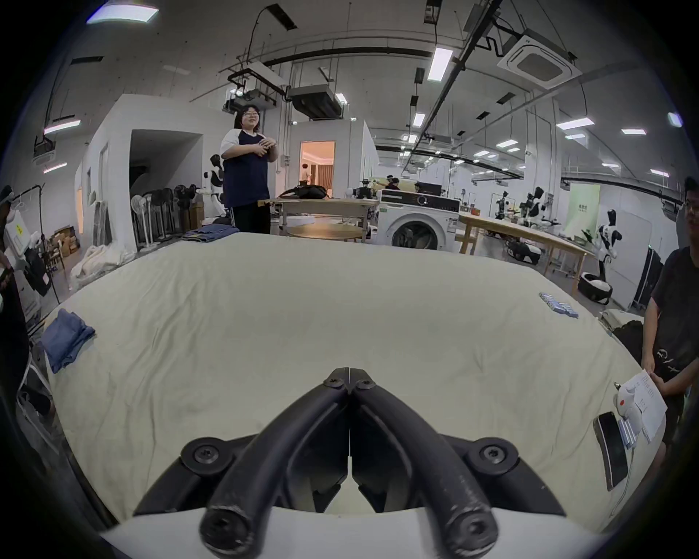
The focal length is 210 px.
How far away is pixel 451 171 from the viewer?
259.60 inches

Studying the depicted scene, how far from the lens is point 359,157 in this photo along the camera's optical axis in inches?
216.02

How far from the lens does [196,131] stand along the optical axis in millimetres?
2999

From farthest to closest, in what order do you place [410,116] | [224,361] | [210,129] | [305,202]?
[410,116]
[210,129]
[305,202]
[224,361]

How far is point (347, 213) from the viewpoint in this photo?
161.9cm

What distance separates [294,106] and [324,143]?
1.647 m

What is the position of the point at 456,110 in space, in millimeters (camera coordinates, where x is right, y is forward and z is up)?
(4178, 5567, 6593)

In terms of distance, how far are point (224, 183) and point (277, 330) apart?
5.544ft

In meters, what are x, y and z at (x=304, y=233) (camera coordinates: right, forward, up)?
(-0.392, 1.770, 0.411)

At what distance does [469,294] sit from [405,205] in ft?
3.249

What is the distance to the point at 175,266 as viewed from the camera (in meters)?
0.576

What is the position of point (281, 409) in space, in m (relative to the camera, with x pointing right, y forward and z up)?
(-0.083, 0.212, -0.158)

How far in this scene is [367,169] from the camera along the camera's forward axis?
6684 millimetres

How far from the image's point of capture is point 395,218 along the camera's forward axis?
55.35 inches

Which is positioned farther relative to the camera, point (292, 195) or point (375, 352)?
point (292, 195)

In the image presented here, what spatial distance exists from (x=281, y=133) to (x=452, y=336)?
6.768 meters

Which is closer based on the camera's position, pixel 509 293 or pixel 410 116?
pixel 509 293

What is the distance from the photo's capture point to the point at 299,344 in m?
0.323

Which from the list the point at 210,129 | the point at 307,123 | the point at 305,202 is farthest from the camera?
the point at 307,123

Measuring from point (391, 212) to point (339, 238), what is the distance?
0.481 m

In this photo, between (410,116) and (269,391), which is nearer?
(269,391)

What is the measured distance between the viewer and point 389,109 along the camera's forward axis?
6.194 meters

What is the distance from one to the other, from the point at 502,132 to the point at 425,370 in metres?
9.277
